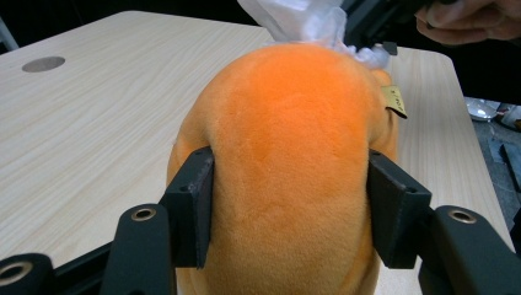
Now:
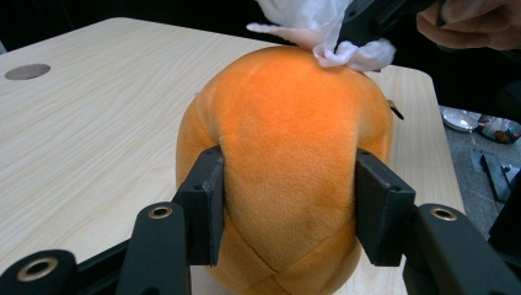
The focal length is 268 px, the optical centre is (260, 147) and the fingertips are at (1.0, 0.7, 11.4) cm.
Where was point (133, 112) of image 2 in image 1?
[147, 99]
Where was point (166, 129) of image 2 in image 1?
[180, 115]
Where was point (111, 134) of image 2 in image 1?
[125, 122]
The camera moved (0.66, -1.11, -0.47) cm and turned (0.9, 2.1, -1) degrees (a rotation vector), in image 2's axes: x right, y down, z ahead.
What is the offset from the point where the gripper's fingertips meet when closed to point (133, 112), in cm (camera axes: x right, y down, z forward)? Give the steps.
Same point in image 1: (147, 99)
Lens distortion: small, but the shift is too small to rely on once the turn is undone
Estimated depth ≈ 29.1 cm
Right of the camera = (x − centre x) × depth / focal length = (133 − 260) × 29.1 / 268 = -13.8 cm
Down from the camera = (y − centre y) × depth / focal length = (112 − 147) × 29.1 / 268 = -3.8 cm
From the fingertips = (right, down, depth) − fingertips = (-13.8, -3.8, 29.1) − (1.0, 0.7, 11.4) = (-14.8, -4.5, 17.7) cm
Would closing now pinch that exact spot? no
